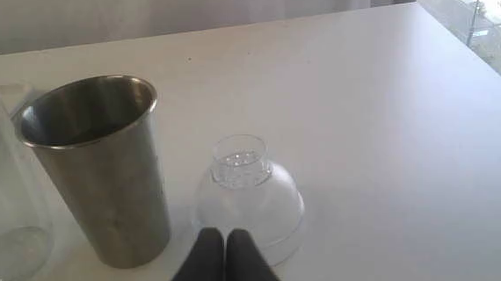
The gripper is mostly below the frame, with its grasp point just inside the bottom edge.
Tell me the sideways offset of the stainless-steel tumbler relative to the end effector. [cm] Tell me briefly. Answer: Close to 6.8 centimetres to the left.
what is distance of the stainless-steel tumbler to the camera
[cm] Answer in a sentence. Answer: It's roughly 26.3 centimetres from the lens.
